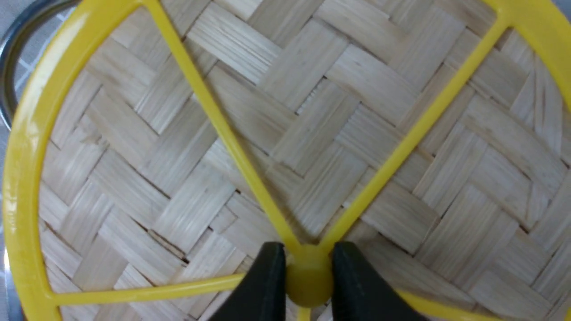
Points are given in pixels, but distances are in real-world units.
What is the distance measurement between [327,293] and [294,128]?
5.1 cm

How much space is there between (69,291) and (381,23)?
139 millimetres

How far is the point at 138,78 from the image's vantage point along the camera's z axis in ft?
0.438

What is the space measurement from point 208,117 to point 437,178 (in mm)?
74

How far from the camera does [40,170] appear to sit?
0.459ft

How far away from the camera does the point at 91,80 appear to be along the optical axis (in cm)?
13.7

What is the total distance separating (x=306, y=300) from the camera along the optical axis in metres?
0.111

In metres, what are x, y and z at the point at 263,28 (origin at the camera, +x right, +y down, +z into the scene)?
(-0.010, -0.044, 0.129)

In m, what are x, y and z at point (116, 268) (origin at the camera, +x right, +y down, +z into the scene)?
(-0.060, 0.034, 0.137)

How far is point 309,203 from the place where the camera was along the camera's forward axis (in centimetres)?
12.7

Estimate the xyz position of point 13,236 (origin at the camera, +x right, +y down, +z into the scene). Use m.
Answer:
(-0.098, 0.024, 0.141)

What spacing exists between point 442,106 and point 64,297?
14.2 cm

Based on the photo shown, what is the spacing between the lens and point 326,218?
126mm

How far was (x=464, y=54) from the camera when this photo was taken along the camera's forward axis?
0.125 m

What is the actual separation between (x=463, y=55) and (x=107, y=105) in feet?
0.379

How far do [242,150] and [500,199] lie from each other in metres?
0.081

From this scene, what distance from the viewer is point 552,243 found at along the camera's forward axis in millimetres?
125

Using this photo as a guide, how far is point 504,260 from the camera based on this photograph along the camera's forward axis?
125mm
